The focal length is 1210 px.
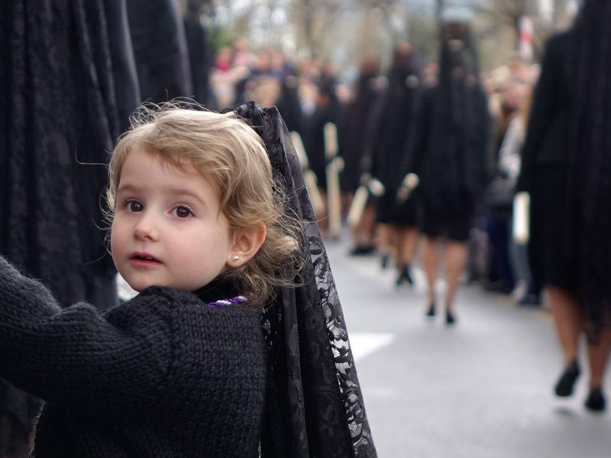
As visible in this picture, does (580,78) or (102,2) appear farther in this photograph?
(580,78)

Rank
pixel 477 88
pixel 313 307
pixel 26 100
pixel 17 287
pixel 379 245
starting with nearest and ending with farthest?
pixel 17 287, pixel 313 307, pixel 26 100, pixel 477 88, pixel 379 245

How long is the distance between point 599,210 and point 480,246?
6350mm

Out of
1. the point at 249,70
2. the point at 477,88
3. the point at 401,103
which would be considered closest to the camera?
the point at 477,88

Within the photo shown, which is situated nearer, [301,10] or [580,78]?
[580,78]

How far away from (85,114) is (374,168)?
898 centimetres

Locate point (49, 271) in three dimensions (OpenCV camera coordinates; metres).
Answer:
(-0.69, 0.11, 3.27)

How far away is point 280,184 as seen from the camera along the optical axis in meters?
2.34

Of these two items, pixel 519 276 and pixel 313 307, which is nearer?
pixel 313 307

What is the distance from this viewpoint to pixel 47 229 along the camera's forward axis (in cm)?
326

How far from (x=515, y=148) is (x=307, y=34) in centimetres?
2496

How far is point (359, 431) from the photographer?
2.35 metres

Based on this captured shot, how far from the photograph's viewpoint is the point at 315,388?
2.32 meters

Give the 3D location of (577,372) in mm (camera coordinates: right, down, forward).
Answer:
(1449, 767, 6468)

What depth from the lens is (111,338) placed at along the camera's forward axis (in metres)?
1.99

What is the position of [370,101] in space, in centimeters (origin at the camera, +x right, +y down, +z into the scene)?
(83, -163, 1547)

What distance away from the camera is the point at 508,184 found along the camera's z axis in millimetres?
11100

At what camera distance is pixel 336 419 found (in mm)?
2324

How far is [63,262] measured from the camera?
3.29m

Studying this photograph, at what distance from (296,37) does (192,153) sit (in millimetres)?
43102

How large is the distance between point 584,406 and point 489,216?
5.80 meters

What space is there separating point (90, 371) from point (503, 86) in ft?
36.6

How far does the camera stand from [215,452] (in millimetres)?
2140
